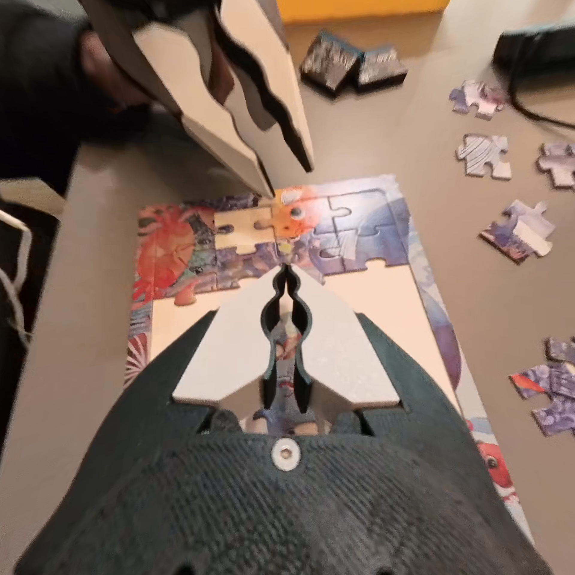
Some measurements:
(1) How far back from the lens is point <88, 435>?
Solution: 14.6 cm
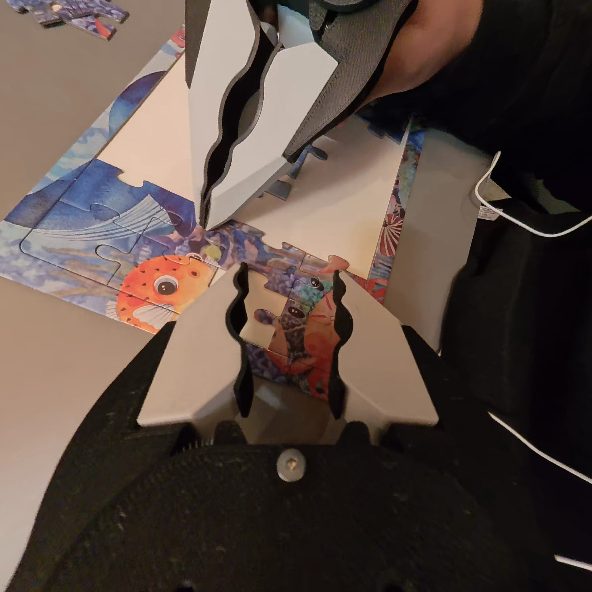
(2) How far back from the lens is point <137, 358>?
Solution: 7.9 cm
